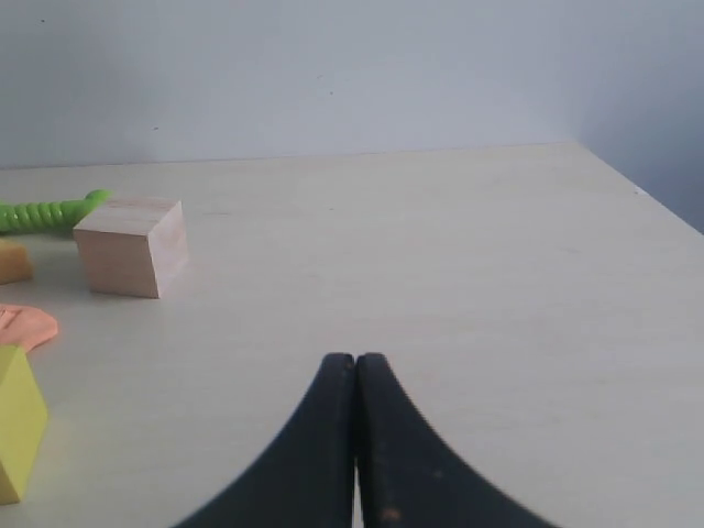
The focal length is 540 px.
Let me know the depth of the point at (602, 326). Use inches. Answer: approximately 16.3 in
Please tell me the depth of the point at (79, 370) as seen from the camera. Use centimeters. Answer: approximately 37.4 cm
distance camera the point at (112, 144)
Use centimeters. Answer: approximately 65.3 cm
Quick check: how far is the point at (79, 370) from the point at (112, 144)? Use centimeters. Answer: approximately 35.9 cm
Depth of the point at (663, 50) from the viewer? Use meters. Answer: approximately 0.677 m
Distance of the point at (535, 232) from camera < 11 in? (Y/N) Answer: N
